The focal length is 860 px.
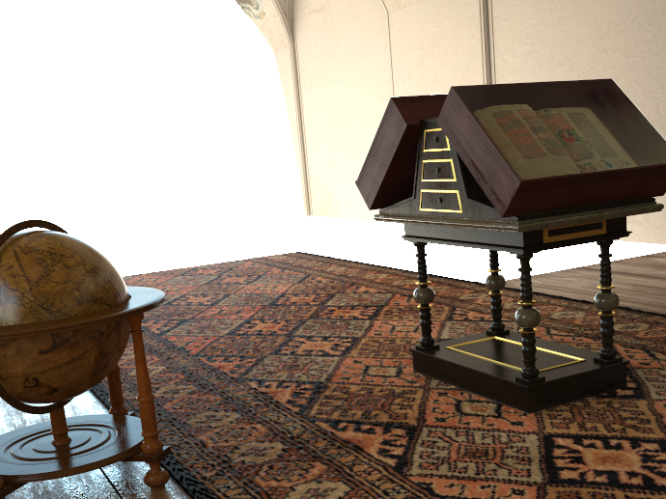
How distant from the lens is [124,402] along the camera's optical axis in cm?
608

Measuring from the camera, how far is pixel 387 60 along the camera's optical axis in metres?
17.7

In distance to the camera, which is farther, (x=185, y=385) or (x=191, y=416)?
(x=185, y=385)

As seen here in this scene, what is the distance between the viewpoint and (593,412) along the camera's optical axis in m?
4.95

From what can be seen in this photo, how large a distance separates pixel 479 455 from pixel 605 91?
247cm

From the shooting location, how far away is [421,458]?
14.6 ft

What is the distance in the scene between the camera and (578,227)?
5.08 meters

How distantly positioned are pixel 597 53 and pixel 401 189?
759 cm

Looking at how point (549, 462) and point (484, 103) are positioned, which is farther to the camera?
point (484, 103)

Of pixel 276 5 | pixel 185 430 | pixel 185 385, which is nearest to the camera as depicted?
pixel 185 430

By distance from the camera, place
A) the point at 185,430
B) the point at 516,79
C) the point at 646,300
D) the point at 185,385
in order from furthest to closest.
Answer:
the point at 516,79 > the point at 646,300 > the point at 185,385 > the point at 185,430

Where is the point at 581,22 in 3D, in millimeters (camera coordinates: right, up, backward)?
(3632, 3303, -12618)

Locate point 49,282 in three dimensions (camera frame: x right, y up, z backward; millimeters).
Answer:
(-1364, -161, -4187)

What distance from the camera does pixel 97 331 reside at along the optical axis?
429cm

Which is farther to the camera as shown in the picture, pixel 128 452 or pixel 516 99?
pixel 516 99

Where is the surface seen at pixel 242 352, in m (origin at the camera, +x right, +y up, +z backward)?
(-0.77, -0.89, -7.32)

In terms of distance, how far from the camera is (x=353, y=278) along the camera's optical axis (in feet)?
35.6

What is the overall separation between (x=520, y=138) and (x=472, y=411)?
1.66 metres

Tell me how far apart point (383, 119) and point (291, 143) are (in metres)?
16.7

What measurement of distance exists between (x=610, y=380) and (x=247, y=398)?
2.44 metres

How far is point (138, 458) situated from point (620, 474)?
2.43 meters

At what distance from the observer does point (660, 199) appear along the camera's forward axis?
38.1 ft

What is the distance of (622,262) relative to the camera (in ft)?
34.4
